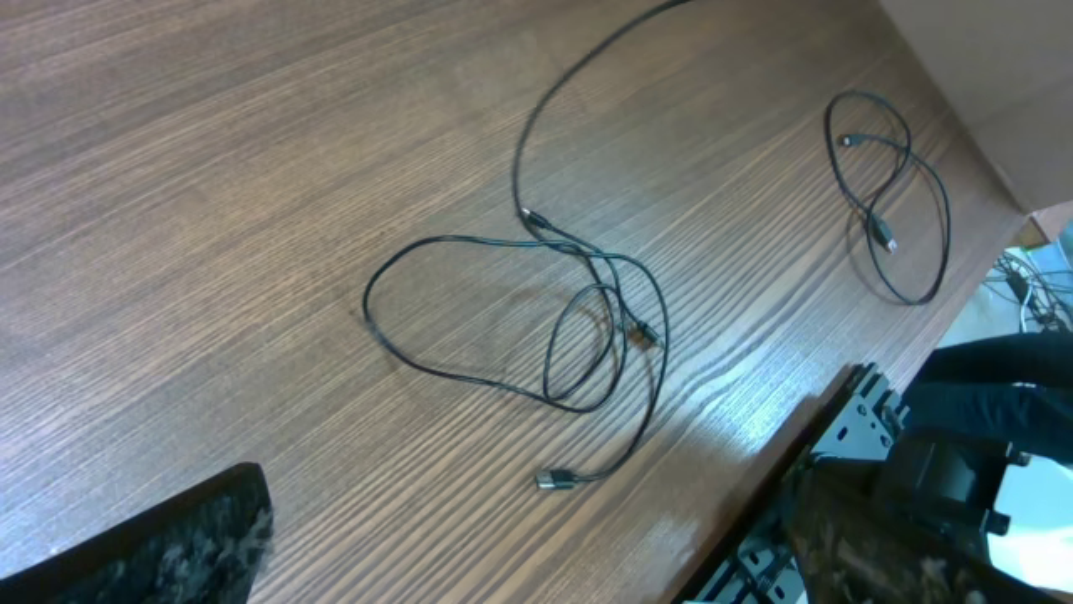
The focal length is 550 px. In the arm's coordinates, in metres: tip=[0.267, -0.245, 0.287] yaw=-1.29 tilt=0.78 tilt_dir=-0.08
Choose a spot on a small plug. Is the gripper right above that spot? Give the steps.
Small plug: at (554, 479)
Going straight down, the gripper lands at: (393, 458)
Gap right in the picture ≈ 0.118 m
Gap up in the picture ≈ -0.014 m
Picture right, in the arm's axes = (cos(yaw), sin(yaw)) = (cos(-1.29), sin(-1.29)) = (0.277, -0.961)
Picture up, in the arm's axes = (-sin(yaw), cos(yaw)) = (0.961, 0.277)
Move = gap right × picture right + gap up × picture up = 0.118 × (0.277, -0.961) + (-0.014) × (0.961, 0.277) = (0.019, -0.117) m
Goal = tip + move = (0.267, -0.245) + (0.019, -0.117) = (0.286, -0.362) m
Distance to move = √(0.019² + (-0.117)²) = 0.119 m
Lined up (within 0.02 m)? 0.119 ≥ 0.02, so no
